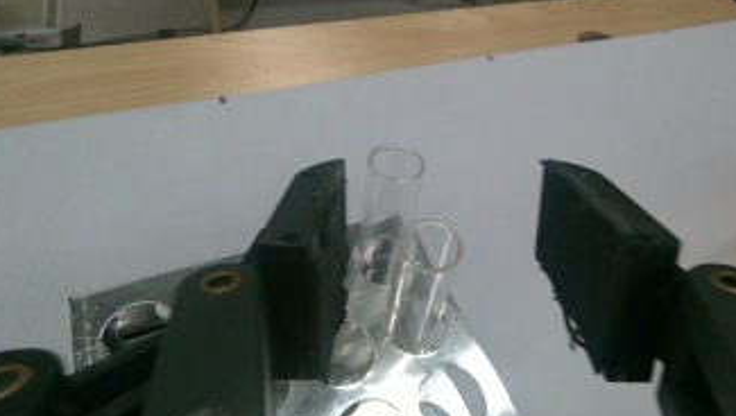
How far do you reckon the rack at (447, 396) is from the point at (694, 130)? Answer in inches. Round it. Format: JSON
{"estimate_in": 13}
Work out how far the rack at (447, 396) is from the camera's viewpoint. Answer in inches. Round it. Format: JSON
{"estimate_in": 5}
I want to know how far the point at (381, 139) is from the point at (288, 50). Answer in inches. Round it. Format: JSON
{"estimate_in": 5}
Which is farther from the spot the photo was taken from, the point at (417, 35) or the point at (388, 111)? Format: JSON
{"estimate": "point at (417, 35)"}
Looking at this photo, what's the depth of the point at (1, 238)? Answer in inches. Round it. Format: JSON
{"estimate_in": 9}
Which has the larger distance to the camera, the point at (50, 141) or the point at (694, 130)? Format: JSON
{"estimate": "point at (694, 130)"}
